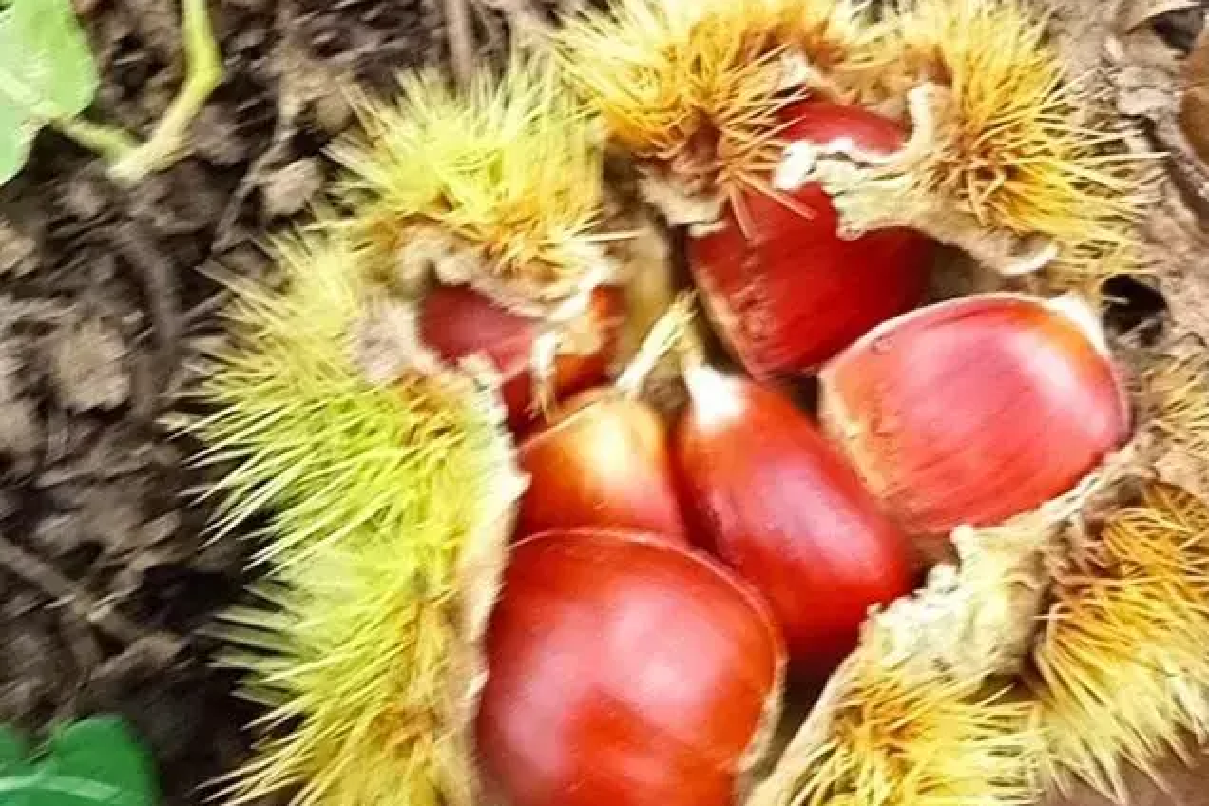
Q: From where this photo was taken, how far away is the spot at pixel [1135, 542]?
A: Close to 28.4cm.
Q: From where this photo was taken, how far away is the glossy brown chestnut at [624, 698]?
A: Close to 26.8cm.
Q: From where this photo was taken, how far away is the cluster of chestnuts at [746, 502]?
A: Close to 27.9cm.
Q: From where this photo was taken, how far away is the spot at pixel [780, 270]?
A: Close to 29.0cm.
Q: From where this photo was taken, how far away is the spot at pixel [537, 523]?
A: Close to 27.9cm.
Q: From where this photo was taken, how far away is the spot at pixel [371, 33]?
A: Close to 31.3cm.
